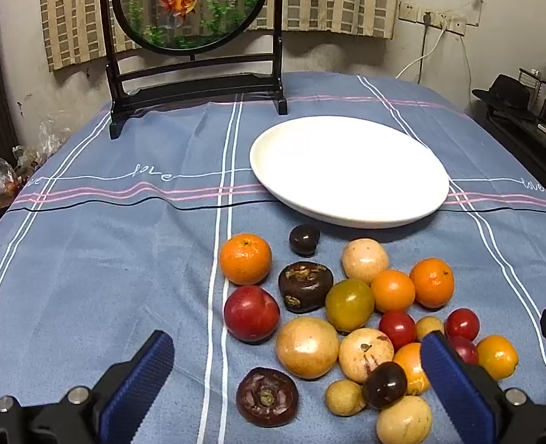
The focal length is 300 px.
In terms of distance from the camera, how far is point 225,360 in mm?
213

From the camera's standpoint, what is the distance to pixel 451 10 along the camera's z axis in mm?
928

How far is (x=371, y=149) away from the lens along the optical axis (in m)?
0.44

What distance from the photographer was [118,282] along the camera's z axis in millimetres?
270

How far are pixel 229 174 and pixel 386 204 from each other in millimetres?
205

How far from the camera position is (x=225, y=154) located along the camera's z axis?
43.7 cm

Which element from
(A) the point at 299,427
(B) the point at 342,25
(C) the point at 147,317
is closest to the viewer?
(A) the point at 299,427

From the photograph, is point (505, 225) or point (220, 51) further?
point (220, 51)

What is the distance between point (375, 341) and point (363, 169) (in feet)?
0.88

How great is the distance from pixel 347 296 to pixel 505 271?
20.6 centimetres

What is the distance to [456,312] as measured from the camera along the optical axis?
0.21 metres

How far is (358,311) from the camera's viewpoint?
0.22 metres

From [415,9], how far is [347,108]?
0.92 m

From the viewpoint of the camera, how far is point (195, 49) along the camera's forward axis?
1.720ft

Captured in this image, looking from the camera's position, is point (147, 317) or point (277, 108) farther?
point (277, 108)

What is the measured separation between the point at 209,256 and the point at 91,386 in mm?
167

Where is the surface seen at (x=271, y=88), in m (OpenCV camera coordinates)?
(-0.007, -0.282, 0.595)

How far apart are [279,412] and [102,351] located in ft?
0.52

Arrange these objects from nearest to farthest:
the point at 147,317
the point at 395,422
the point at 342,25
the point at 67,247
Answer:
the point at 395,422, the point at 147,317, the point at 67,247, the point at 342,25

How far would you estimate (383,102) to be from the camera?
580 mm

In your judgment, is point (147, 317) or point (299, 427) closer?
point (299, 427)

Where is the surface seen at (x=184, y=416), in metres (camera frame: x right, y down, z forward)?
(-0.066, 0.135, 0.176)

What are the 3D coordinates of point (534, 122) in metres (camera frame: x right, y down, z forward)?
(1.091, -0.459, 0.873)
